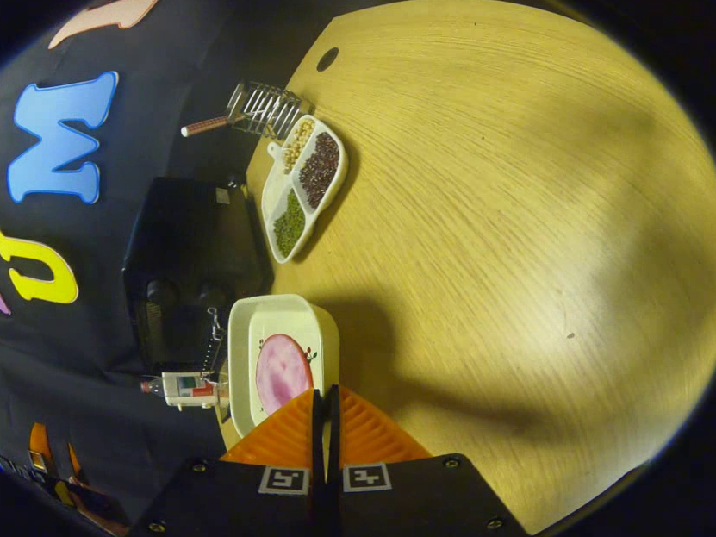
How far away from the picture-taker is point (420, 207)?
0.161 m

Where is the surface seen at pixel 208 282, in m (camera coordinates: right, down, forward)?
(-0.173, 0.018, 0.287)

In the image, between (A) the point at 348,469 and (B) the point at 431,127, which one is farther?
(B) the point at 431,127

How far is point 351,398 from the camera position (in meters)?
0.122

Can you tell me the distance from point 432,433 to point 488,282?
0.335 ft

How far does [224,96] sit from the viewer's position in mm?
361

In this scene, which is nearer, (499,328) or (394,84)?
(499,328)

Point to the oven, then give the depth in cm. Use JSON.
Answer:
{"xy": [193, 253], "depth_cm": 28.1}

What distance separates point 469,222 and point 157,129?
54.4cm

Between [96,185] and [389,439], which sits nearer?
[389,439]

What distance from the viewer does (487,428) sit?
10.5cm

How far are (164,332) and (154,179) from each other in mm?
291

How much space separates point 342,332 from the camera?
0.212 metres

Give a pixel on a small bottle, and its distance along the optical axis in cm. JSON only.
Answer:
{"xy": [152, 387], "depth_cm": 48.0}

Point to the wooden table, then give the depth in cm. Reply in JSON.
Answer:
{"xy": [499, 219], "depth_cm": 12.0}

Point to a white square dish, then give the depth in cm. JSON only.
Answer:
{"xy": [245, 348], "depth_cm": 22.3}

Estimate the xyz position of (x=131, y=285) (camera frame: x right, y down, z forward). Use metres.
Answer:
(-0.251, 0.020, 0.231)

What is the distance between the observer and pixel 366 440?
0.086 metres

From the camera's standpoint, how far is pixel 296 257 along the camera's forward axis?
0.951ft

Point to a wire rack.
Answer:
(264,109)

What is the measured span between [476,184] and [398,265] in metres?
0.074

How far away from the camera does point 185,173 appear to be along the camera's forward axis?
1.472 feet
